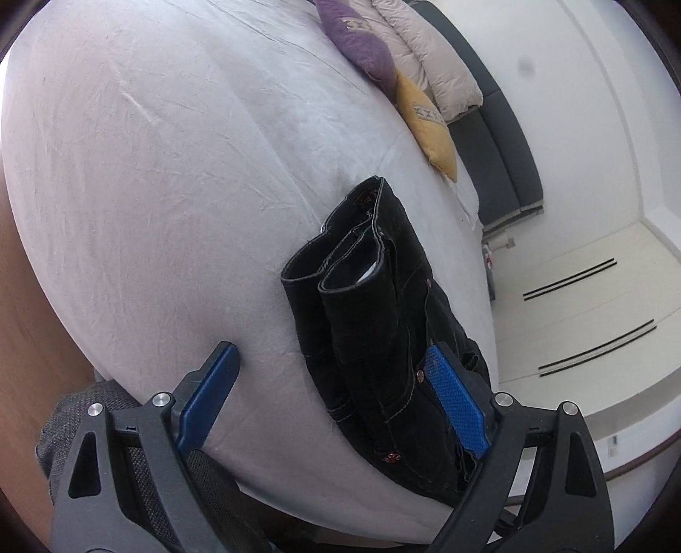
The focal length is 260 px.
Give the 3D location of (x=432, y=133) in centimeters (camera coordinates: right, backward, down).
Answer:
(34.2, -76.6, -49.4)

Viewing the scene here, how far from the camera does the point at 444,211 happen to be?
0.650 meters

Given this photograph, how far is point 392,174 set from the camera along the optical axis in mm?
357

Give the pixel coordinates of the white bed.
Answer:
(170, 170)

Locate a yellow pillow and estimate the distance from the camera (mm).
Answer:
[426,123], 767 mm

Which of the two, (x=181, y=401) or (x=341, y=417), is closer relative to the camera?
(x=181, y=401)

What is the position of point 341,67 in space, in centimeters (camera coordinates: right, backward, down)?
(1.3, -37.7, -39.1)

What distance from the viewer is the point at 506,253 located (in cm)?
200.4

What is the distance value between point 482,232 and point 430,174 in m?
1.340

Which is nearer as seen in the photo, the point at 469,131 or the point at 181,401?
the point at 181,401

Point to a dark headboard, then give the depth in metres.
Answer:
[498, 141], 1.441 metres

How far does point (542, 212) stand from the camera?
65.23 inches

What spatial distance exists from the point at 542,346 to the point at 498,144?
147.5 centimetres

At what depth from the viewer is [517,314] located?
1685 mm

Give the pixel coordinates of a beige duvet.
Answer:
[430,55]

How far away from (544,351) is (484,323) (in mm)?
1213

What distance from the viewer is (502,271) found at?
2114mm

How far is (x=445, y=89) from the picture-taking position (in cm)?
100.5

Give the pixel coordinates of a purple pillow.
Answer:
[358,43]

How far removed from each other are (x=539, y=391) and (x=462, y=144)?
68.49 inches

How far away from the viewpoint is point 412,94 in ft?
2.482

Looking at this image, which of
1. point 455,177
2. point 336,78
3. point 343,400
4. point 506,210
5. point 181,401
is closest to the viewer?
point 181,401
